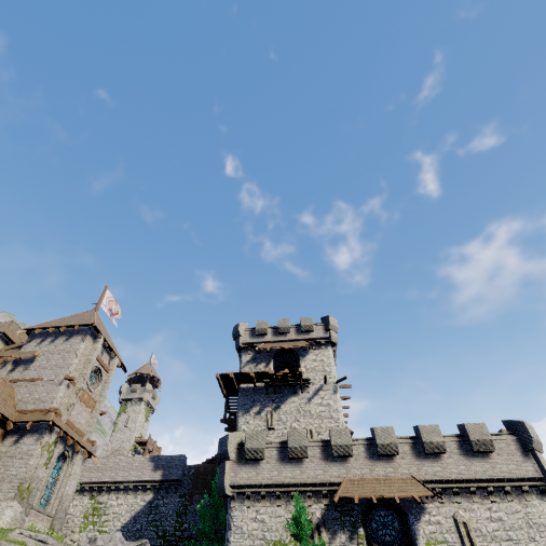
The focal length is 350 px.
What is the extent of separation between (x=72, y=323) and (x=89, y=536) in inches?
846

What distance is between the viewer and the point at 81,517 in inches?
1284

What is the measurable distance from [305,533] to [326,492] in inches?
196

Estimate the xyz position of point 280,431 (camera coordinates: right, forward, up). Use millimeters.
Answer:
(556, 30231, -14619)

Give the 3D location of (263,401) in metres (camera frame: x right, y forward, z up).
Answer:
(-0.98, 32.54, -12.84)

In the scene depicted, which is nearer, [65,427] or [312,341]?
[65,427]

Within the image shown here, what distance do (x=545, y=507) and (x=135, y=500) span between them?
34.7 meters

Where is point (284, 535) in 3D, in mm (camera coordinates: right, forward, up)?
(654, 19925, -16272)

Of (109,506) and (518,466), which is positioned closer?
(518,466)

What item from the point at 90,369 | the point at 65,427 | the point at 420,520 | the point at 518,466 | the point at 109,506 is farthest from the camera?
the point at 109,506

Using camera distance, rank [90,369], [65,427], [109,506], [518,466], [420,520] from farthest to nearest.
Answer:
1. [109,506]
2. [90,369]
3. [65,427]
4. [518,466]
5. [420,520]

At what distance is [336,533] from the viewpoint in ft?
65.1

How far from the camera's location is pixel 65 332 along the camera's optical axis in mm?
30067

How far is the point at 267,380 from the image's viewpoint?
3371 centimetres

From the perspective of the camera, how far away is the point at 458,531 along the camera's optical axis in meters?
19.5

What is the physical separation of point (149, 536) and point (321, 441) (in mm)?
21850

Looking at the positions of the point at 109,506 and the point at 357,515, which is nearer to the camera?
the point at 357,515

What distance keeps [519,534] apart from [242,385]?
75.3ft

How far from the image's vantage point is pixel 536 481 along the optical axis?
2101 cm

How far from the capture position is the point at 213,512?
88.6 feet

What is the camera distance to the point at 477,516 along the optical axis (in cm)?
2007

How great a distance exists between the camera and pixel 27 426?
22.6 meters

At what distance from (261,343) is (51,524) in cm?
2311
